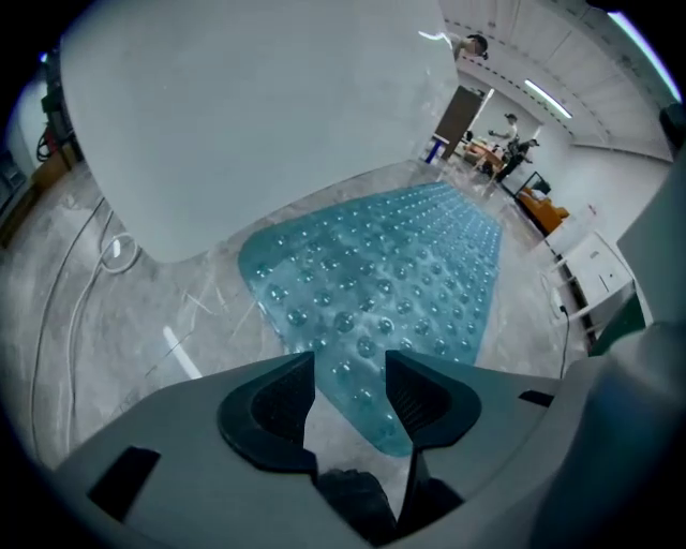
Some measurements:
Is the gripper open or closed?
The gripper is open, with a gap between its fingers.
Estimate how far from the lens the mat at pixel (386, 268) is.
Somewhere near 26.0 centimeters.
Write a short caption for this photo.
Gripper above a bumpy bath mat
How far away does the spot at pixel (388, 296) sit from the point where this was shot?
Roughly 23.2 centimeters.
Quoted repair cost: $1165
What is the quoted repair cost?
$1165
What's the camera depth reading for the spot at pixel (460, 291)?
I'd estimate 28.4 centimeters.
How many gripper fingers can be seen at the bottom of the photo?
Two
